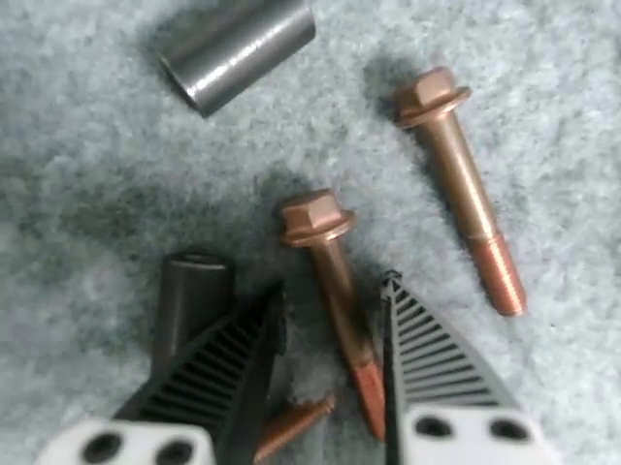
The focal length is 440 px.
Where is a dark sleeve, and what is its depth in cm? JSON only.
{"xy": [194, 291], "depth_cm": 10.4}
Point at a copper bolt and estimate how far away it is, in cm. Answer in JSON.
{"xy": [314, 218], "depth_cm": 10.5}
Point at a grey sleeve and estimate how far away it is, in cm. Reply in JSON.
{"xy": [238, 53], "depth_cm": 9.8}
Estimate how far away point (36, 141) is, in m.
0.104
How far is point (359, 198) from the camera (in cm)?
12.2
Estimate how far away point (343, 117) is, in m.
0.118
